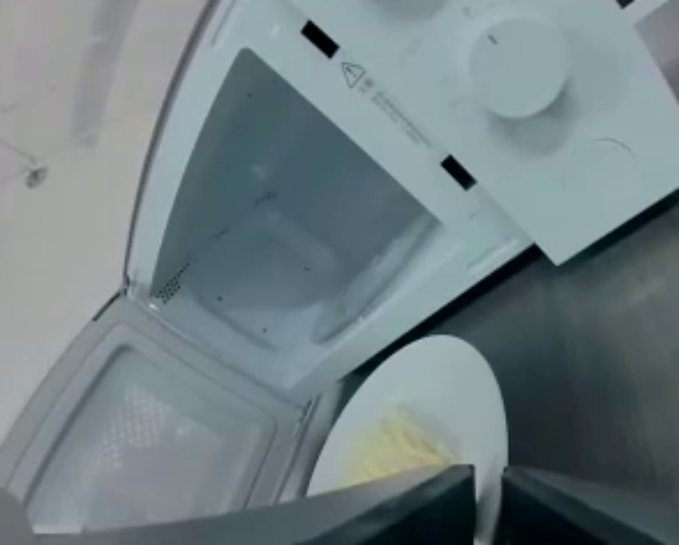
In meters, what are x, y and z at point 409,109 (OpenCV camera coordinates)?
(0.028, -0.075, 0.154)

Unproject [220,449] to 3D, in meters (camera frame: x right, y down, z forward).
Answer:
(-0.134, 0.177, 0.363)

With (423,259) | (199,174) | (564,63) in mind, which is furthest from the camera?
(199,174)

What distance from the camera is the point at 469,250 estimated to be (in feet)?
0.731

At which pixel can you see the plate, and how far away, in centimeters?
(426, 416), 15.5 centimeters

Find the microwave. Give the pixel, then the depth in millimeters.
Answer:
(426, 81), 142 millimeters

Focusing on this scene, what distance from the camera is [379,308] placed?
29.4cm

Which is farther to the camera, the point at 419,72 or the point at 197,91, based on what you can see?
the point at 197,91

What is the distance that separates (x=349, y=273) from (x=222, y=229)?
18.5 cm

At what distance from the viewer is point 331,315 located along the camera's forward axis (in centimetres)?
43.1

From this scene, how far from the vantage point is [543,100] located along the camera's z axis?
0.370ft

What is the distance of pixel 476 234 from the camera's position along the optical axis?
21.3cm

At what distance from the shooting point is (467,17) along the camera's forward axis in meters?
0.118

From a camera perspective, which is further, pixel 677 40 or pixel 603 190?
pixel 677 40

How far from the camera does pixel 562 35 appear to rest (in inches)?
4.03

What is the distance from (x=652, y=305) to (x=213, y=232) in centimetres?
47.3

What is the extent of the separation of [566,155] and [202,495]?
0.415 metres

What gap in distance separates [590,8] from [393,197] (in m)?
0.403

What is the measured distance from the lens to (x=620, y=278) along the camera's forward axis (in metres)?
0.138
